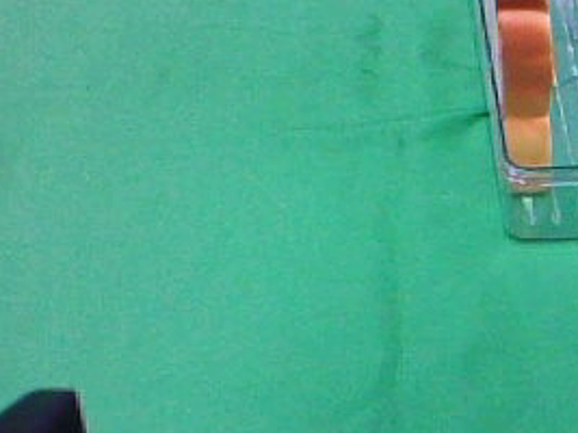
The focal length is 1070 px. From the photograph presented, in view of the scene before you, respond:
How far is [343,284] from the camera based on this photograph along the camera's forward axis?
17.08 inches

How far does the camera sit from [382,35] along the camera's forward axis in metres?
0.53

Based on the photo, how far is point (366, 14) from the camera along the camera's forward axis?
53.6 centimetres

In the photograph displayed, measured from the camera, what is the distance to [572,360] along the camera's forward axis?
40.3cm

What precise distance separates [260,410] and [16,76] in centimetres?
22.0

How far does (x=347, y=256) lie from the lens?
442 millimetres

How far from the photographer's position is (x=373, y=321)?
42.2 centimetres

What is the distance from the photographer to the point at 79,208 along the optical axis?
47.0cm

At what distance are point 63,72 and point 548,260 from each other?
9.78 inches

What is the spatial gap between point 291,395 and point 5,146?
18.5 centimetres

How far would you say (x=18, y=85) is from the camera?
1.709 feet

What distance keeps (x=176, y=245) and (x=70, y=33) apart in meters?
0.15

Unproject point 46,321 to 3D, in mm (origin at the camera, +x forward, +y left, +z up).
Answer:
(435, 94, -41)

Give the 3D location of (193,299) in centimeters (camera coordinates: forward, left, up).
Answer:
(43.6, 3.8, -3.3)

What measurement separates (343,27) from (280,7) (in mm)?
36

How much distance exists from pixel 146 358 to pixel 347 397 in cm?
8.0

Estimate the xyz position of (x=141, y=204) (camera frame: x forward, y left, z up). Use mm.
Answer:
(469, 63, 5)

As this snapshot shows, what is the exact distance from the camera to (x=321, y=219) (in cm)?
45.5
